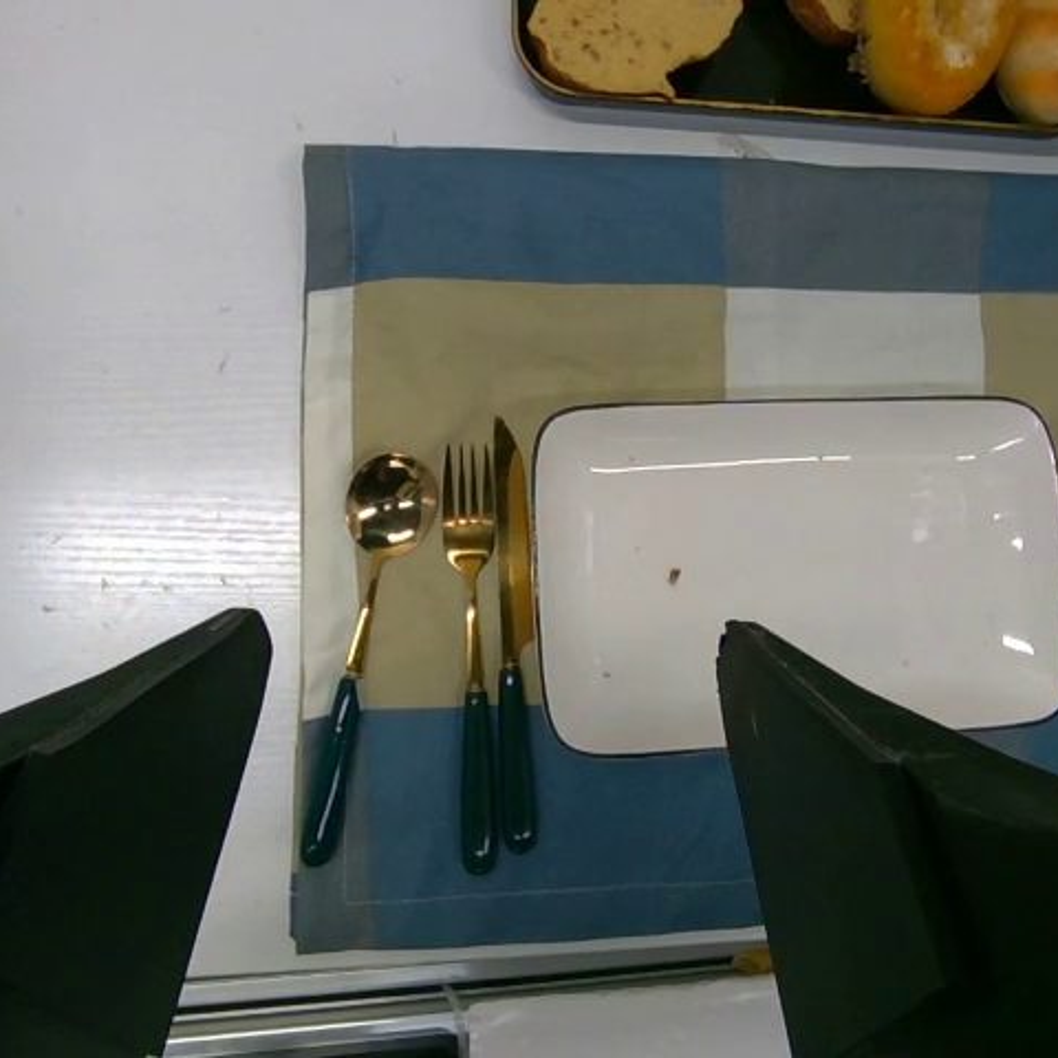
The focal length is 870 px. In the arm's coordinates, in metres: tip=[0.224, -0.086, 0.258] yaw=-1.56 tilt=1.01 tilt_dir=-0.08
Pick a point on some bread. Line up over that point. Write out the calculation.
Bread: at (602, 45)
Spot straight below the gripper: (436, 636)
Gap right in the image ≈ 0.072 m
Gap up in the image ≈ 0.273 m
Image right, in the arm's axes = (cos(yaw), sin(yaw)) = (cos(-1.56), sin(-1.56)) = (0.011, -1.000)
Image up, in the arm's axes = (-sin(yaw), cos(yaw)) = (1.000, 0.011)
Move = gap right × image right + gap up × image up = 0.072 × (0.011, -1.000) + 0.273 × (1.000, 0.011) = (0.274, -0.069) m
Goal = tip + move = (0.224, -0.086) + (0.274, -0.069) = (0.498, -0.155) m
Length of the move = √(0.274² + (-0.069)²) = 0.283 m
Already lined up (within 0.02 m)? 0.283 ≥ 0.02, so no
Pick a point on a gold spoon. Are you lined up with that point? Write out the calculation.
Gold spoon: at (393, 497)
Spot straight below the gripper: (436, 636)
Gap right in the image ≈ -0.020 m
Gap up in the image ≈ 0.061 m
Image right, in the arm's axes = (cos(yaw), sin(yaw)) = (cos(-1.56), sin(-1.56)) = (0.011, -1.000)
Image up, in the arm's axes = (-sin(yaw), cos(yaw)) = (1.000, 0.011)
Move = gap right × image right + gap up × image up = -0.020 × (0.011, -1.000) + 0.061 × (1.000, 0.011) = (0.061, 0.021) m
Goal = tip + move = (0.224, -0.086) + (0.061, 0.021) = (0.285, -0.065) m
Length of the move = √(0.061² + 0.021²) = 0.065 m
Lined up (within 0.02 m)? 0.065 ≥ 0.02, so no
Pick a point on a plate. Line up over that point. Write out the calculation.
Plate: at (882, 530)
Spot straight below the gripper: (436, 636)
Gap right in the image ≈ 0.212 m
Gap up in the image ≈ 0.052 m
Image right, in the arm's axes = (cos(yaw), sin(yaw)) = (cos(-1.56), sin(-1.56)) = (0.011, -1.000)
Image up, in the arm's axes = (-sin(yaw), cos(yaw)) = (1.000, 0.011)
Move = gap right × image right + gap up × image up = 0.212 × (0.011, -1.000) + 0.052 × (1.000, 0.011) = (0.054, -0.211) m
Goal = tip + move = (0.224, -0.086) + (0.054, -0.211) = (0.278, -0.297) m
Length of the move = √(0.054² + (-0.211)²) = 0.218 m
Already lined up (within 0.02 m)? 0.218 ≥ 0.02, so no
